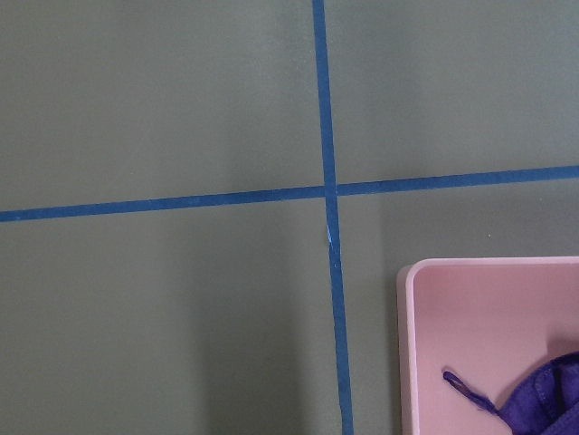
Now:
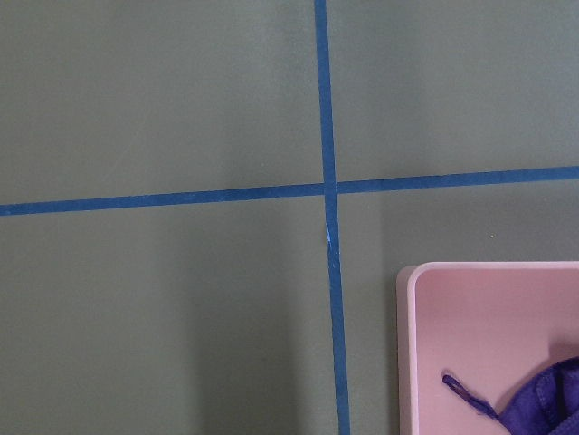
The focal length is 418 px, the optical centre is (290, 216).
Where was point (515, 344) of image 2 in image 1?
[513, 341]
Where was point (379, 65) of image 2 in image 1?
[377, 71]
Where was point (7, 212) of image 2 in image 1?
[17, 218]
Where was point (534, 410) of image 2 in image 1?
[533, 405]
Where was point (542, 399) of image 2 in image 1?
[541, 394]
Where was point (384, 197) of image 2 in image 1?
[384, 198]
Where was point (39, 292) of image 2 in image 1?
[48, 295]
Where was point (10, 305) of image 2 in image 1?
[20, 309]
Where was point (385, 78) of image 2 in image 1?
[383, 83]
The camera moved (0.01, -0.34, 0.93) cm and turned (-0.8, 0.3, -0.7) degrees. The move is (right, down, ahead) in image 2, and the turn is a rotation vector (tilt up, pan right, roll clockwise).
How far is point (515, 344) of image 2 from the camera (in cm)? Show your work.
Same point in image 1: (513, 341)
Lens distortion: small
Without the rotation = (513, 341) rotated by (0.8, -0.3, 0.7) degrees = (508, 337)
Disparity in x = 508 - 515 = -7 px, too small to triangulate
Depth by eye ~ 32.8 cm
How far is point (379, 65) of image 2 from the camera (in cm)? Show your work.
Same point in image 1: (377, 71)
Lens distortion: small
Without the rotation = (377, 71) rotated by (0.8, -0.3, 0.7) degrees = (377, 66)
Disparity in x = 377 - 379 = -2 px, too small to triangulate
Depth by eye ~ 35.0 cm
